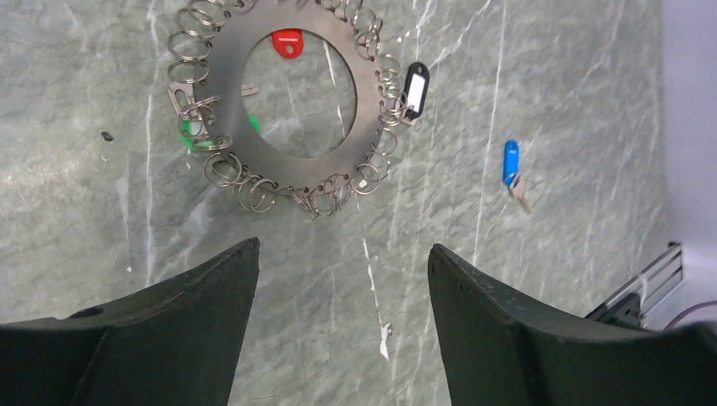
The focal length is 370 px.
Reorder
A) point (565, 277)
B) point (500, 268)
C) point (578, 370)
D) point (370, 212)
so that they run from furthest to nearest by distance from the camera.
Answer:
1. point (565, 277)
2. point (500, 268)
3. point (370, 212)
4. point (578, 370)

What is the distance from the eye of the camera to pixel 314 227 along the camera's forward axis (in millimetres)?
267

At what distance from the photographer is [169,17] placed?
209 mm

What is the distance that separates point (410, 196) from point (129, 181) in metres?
0.205

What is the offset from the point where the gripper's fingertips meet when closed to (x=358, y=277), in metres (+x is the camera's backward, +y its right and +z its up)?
(-0.140, 0.006, -0.039)

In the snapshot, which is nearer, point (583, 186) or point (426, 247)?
point (426, 247)

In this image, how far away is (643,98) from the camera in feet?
1.770

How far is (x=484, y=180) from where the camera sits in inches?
14.22

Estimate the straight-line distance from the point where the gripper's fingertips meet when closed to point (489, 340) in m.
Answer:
0.078

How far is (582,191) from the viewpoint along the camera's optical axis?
0.462 metres

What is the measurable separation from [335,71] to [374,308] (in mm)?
188

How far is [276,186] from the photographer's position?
0.245 metres

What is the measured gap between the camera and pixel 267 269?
0.250 m

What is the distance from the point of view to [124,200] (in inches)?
8.01

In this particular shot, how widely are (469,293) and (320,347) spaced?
20.8 cm

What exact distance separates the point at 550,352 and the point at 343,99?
24.4 centimetres

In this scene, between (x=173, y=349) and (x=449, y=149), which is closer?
(x=173, y=349)

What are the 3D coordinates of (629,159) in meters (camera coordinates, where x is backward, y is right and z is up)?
(-0.527, 0.397, 0.067)

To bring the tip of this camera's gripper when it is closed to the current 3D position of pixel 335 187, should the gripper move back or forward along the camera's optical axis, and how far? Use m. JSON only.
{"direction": "forward", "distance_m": 0.119}

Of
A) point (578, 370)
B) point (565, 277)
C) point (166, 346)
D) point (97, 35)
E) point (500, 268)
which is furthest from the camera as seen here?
point (565, 277)

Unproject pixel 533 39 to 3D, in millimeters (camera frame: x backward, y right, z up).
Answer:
(-391, 191, 179)

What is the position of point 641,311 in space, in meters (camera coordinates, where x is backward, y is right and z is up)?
(-0.570, 0.448, -0.168)

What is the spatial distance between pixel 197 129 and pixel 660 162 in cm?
69.9

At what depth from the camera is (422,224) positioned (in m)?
0.322

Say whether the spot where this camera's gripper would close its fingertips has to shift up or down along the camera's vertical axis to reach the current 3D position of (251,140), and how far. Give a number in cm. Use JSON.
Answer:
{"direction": "up", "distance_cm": 5.9}

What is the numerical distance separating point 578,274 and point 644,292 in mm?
213

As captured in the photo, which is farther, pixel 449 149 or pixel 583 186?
pixel 583 186
